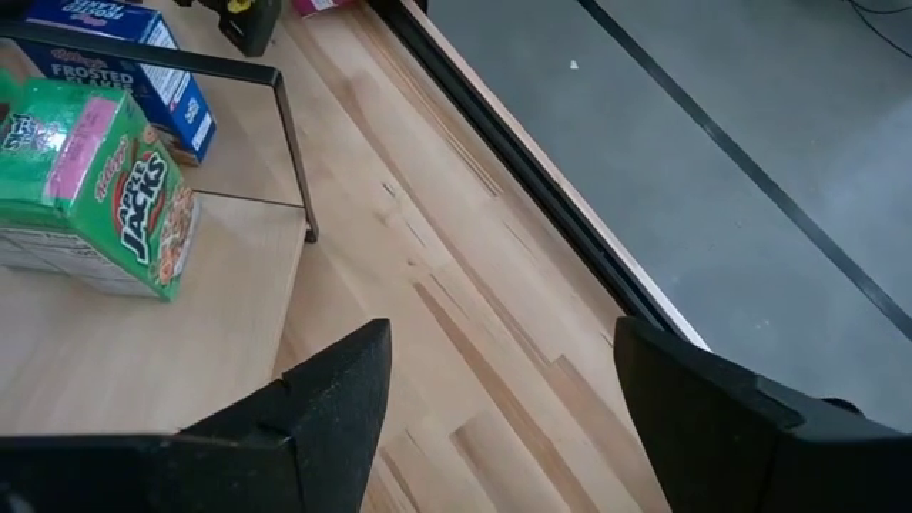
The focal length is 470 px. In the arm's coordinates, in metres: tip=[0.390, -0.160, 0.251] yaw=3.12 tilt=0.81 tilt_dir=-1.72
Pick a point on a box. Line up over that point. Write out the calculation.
Box: at (100, 208)
Where the gripper would land: (430, 430)
Error right in the picture ≈ -0.169 m
Error up in the picture ≈ 0.081 m
Picture right, in the arm's axes = (cos(yaw), sin(yaw)) = (cos(3.12), sin(3.12)) = (-1.000, 0.022)
Picture up, in the arm's axes = (-sin(yaw), cos(yaw)) = (-0.022, -1.000)
Move = error right × picture right + error up × picture up = -0.169 × (-1.000, 0.022) + 0.081 × (-0.022, -1.000) = (0.167, -0.085) m
New position = tip + move = (0.390, -0.160) + (0.167, -0.085) = (0.557, -0.245) m
Distance to move = √(0.167² + (-0.085)²) = 0.187 m
Lined up before moving (within 0.02 m)? 0.187 ≥ 0.02, so no
